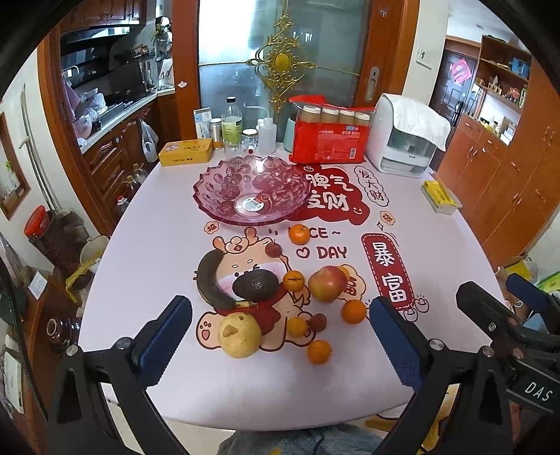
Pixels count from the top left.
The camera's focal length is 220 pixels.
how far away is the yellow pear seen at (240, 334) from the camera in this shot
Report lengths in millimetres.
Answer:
around 283 mm
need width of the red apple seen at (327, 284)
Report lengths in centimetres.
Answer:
around 6.7 cm
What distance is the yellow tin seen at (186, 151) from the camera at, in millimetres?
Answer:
around 632 mm
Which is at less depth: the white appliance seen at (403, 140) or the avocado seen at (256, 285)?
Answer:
the avocado
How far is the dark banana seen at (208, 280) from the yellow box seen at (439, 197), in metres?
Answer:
around 0.752 m
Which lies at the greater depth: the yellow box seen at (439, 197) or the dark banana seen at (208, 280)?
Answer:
the yellow box
